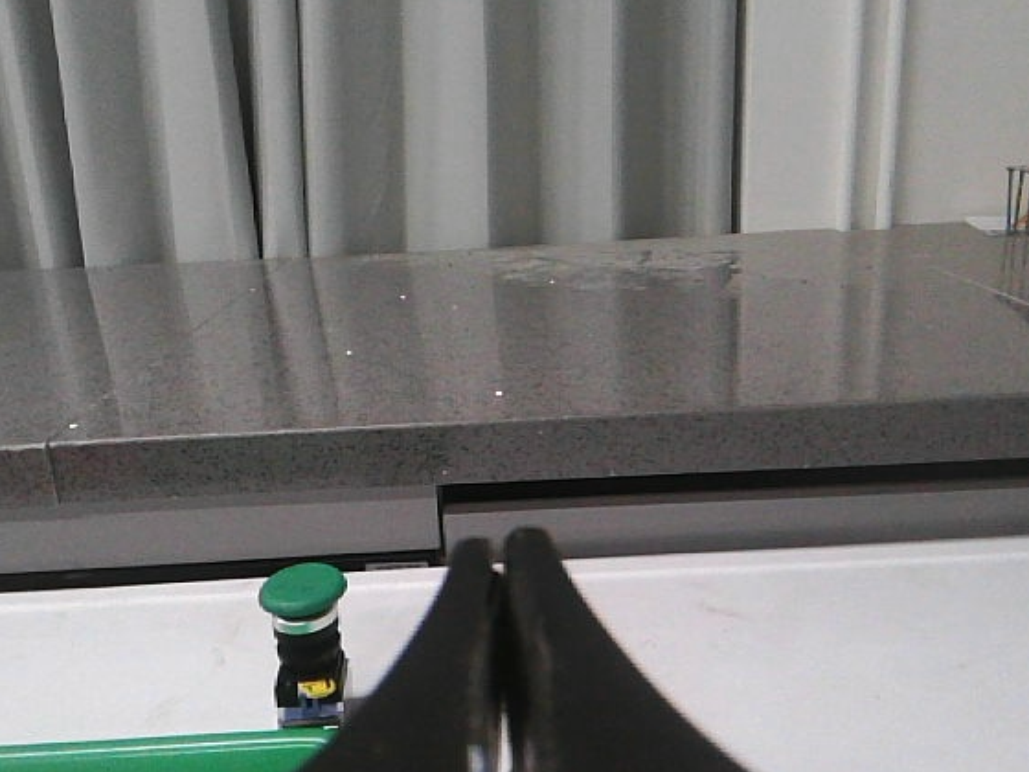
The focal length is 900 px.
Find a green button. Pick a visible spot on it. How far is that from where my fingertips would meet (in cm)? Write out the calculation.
Where the fingertips would meet: pixel (515, 603), depth ≈ 11.7 cm
Green button: pixel (305, 635), depth ≈ 39.7 cm
Forward = object depth - fingertip depth = 39.7 - 11.7 = 28.0 cm
Right of the fingertips ≈ -8.4 cm
Down from the fingertips ≈ 9.0 cm
Total distance = sqrt(forward^2 + right^2 + down^2) = sqrt(28.0^2 + (-8.4)^2 + 9.0^2) = 30.6 cm
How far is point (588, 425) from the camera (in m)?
0.53
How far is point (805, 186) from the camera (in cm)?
112.1
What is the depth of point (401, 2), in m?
1.08
